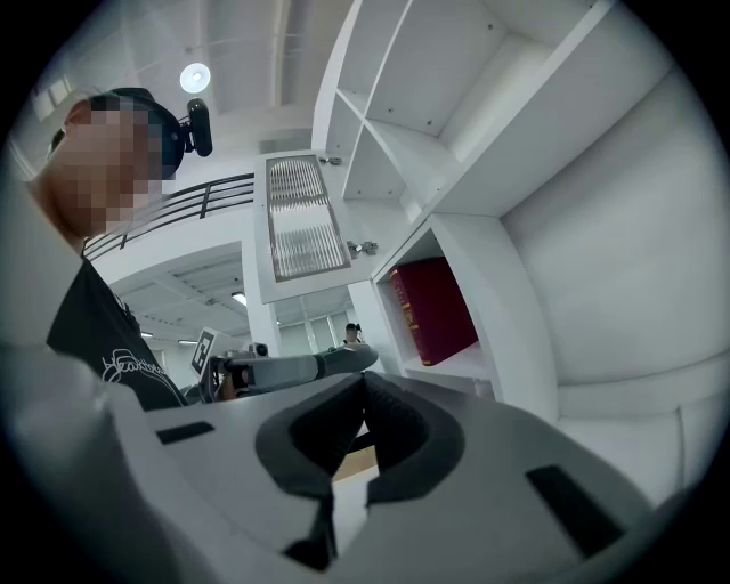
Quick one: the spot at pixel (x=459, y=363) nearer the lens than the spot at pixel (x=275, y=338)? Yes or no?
Yes

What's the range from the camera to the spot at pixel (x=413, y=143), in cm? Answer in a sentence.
From the viewpoint of this photo, the spot at pixel (x=413, y=143) is 31.8 centimetres away.

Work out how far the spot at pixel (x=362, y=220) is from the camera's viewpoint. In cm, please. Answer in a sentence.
Relative to the camera, the spot at pixel (x=362, y=220) sits at a depth of 55.2 centimetres.

